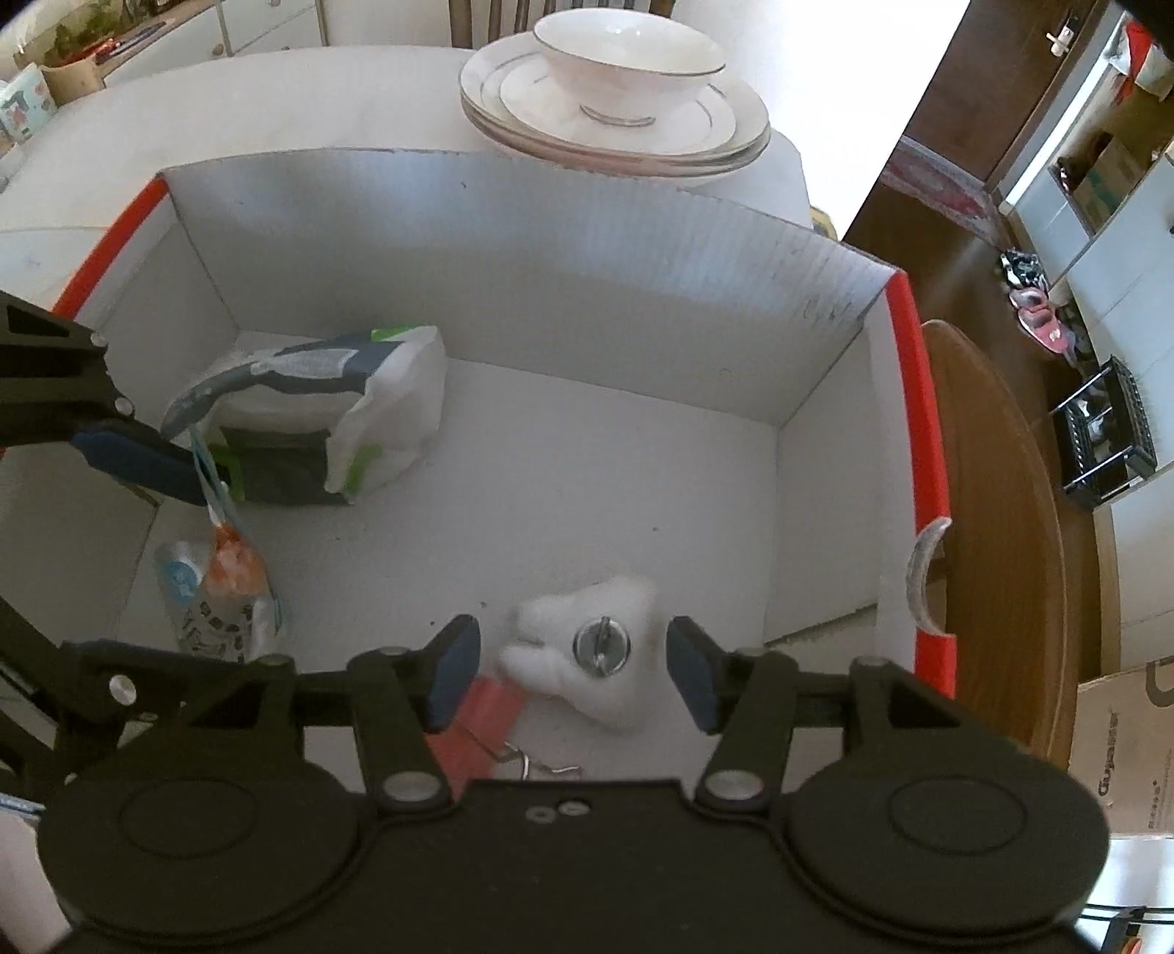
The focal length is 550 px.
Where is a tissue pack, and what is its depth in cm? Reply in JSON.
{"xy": [322, 418], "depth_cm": 16.7}
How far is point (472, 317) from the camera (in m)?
0.211
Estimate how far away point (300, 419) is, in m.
0.166
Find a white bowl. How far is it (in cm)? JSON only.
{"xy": [630, 58], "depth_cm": 25.1}
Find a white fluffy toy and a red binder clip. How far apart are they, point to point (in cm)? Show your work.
White fluffy toy: pixel (587, 652), depth ~ 17.0 cm
Red binder clip: pixel (478, 722), depth ~ 16.2 cm
Gap across the image ~ 4.1 cm
Depth gap = 17.0 - 16.2 = 0.8 cm
Distance = sqrt(gap across the image**2 + depth gap**2) = sqrt(4.1**2 + 0.8**2) = 4.2 cm
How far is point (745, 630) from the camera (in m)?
0.205
